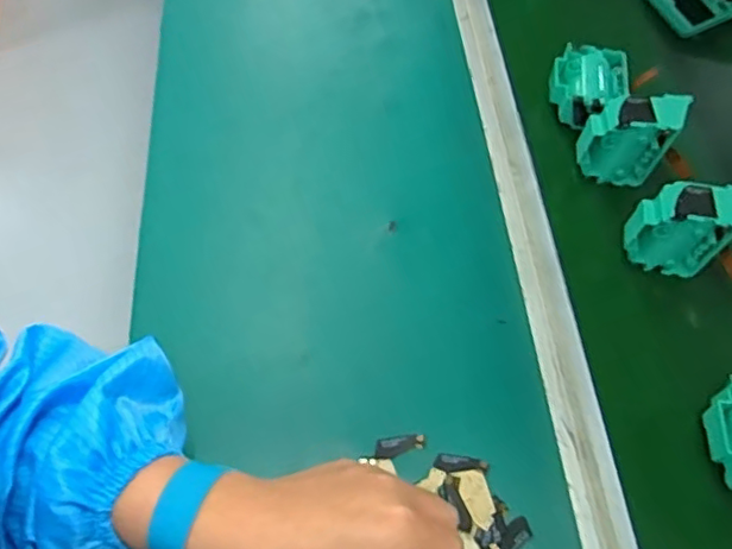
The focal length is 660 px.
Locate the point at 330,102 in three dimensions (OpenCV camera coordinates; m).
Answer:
(-0.032, -0.156, 0.601)

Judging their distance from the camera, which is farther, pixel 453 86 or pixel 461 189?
pixel 453 86

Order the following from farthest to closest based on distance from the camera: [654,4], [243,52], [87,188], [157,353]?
[87,188] > [654,4] > [243,52] > [157,353]

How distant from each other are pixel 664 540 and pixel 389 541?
0.26 metres

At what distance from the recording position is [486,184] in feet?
1.89

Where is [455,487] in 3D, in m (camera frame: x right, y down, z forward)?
(0.059, 0.140, 0.441)

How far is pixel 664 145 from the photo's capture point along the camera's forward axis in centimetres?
55.5

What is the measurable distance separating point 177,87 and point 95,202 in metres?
1.13

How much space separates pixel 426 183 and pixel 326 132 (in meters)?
0.10

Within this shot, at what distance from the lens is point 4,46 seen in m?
1.59

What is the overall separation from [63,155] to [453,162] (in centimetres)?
133.1

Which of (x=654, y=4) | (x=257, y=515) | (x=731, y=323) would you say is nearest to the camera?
(x=257, y=515)

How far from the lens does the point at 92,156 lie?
5.290 ft

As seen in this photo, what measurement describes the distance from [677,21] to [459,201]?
13.87 inches

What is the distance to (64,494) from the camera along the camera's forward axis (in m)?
0.31

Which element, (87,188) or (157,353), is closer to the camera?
(157,353)

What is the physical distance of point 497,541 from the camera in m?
0.42

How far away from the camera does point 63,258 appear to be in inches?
62.56

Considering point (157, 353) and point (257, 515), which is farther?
point (157, 353)

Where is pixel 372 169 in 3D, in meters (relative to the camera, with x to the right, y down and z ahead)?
(0.005, -0.090, 0.570)

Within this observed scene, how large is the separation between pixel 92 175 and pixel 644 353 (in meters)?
1.44

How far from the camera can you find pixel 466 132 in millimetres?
601

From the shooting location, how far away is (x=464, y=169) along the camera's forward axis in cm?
57.7
